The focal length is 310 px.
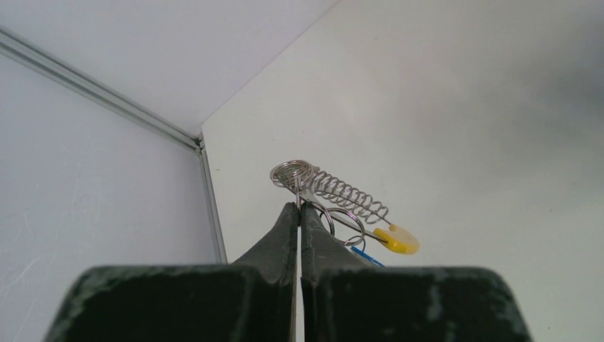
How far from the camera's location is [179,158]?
29.76 inches

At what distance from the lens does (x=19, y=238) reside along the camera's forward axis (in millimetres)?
385

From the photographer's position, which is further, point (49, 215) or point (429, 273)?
point (49, 215)

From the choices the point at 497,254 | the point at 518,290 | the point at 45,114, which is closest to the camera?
the point at 518,290

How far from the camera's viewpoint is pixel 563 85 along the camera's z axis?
36.7cm

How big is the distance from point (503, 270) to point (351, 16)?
537 mm

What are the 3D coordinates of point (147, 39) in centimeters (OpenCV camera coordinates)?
(-31.1, -26.5, 60.3)

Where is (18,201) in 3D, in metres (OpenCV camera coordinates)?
(-0.384, 0.037, 0.408)

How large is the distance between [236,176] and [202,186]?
0.166 m

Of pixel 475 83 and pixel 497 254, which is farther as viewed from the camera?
pixel 475 83

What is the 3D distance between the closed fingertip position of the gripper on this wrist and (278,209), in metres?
0.400

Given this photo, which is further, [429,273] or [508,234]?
[508,234]

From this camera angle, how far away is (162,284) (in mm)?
32

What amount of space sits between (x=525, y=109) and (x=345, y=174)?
25.4 centimetres

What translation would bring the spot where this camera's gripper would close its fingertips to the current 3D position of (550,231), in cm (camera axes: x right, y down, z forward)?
(26.3, 4.4, 17.2)

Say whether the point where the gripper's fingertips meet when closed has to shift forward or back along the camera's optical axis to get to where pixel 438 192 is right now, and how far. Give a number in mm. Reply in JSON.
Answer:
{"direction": "forward", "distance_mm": 253}

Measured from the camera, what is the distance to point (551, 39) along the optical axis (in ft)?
1.294

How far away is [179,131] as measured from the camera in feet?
2.583

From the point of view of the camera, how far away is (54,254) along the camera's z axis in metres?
0.406

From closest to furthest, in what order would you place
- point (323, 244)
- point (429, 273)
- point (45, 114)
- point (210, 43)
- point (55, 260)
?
point (429, 273), point (323, 244), point (55, 260), point (45, 114), point (210, 43)

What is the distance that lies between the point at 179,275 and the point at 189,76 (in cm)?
73.9

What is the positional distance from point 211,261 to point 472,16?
640mm

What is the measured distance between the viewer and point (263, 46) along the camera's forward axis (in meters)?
0.695

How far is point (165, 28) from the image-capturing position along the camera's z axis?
0.599 m

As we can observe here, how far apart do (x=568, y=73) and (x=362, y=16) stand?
1.212ft

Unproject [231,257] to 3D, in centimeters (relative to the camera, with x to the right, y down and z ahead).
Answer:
(-13.3, 15.4, 56.4)

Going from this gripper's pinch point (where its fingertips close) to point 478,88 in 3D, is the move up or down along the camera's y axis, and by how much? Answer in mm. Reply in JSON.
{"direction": "up", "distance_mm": 136}
